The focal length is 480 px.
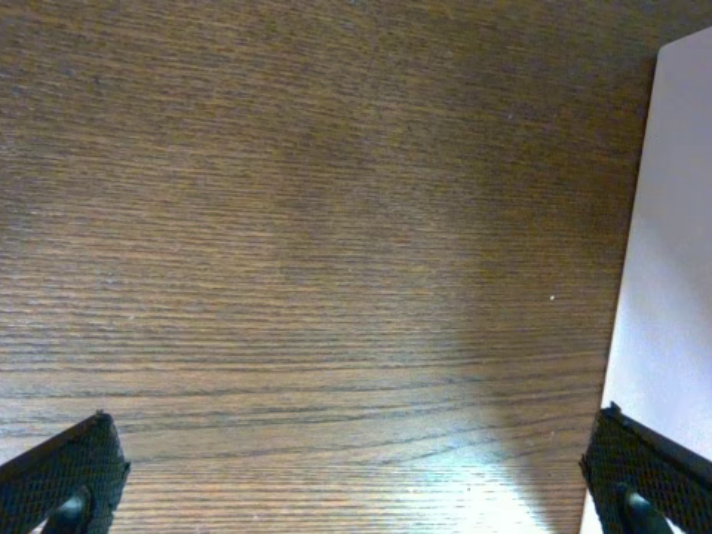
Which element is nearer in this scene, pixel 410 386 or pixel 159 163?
pixel 159 163

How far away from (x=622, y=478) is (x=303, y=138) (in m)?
0.115

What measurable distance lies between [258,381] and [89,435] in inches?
2.67

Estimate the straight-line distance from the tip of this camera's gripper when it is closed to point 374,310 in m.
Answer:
0.062

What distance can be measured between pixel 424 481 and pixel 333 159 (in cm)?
11.2

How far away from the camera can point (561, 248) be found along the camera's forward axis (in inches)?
6.42

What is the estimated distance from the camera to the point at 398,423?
0.160 meters

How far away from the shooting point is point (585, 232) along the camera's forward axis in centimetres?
16.4

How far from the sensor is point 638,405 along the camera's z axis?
155mm

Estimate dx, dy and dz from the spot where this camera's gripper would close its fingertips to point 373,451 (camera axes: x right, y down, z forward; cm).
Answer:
(0.6, 2.7, 6.5)

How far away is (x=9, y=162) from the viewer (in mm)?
131

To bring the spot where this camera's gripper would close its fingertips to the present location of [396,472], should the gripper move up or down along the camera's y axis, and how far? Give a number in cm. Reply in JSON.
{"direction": "down", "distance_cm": 3.5}

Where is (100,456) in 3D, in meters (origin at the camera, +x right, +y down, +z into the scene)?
(-0.047, 0.035, 0.088)

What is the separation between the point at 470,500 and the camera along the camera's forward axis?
0.169m

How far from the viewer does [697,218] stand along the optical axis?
0.138 meters

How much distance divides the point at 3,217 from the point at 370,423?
0.406 ft

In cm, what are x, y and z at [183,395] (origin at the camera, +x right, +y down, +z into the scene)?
(-5.3, 3.9, 14.6)

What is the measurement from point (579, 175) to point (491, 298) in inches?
2.01

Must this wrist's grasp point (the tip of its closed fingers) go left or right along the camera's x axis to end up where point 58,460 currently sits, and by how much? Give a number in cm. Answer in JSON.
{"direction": "left", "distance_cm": 4.7}

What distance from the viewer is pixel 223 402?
0.488ft

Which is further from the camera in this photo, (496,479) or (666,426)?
(496,479)

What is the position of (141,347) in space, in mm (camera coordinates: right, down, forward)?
(-64, 24, 143)

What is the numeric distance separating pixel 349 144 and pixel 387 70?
0.083 feet

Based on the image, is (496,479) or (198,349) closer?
(198,349)

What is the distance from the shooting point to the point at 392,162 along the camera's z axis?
0.490 feet
